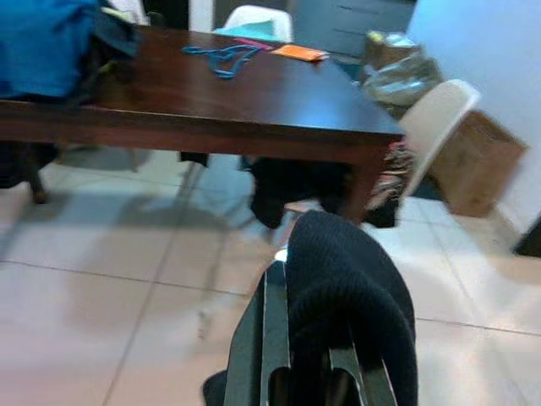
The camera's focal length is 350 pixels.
> From where this photo was taken, how far away is the spot at pixel (160, 278)? Use a full sentence.
Measured from the camera, the spot at pixel (160, 278) is 112.4 centimetres away.
> From where this photo was taken, how far away is the spot at pixel (68, 50)? Use a full sentence.
Measured from the camera, the spot at pixel (68, 50) is 48.9 centimetres away.
> From where this photo was taken, how far away is the spot at pixel (145, 281)? Use a full sentence.
Measured from the camera, the spot at pixel (145, 281) is 111.1 centimetres away.
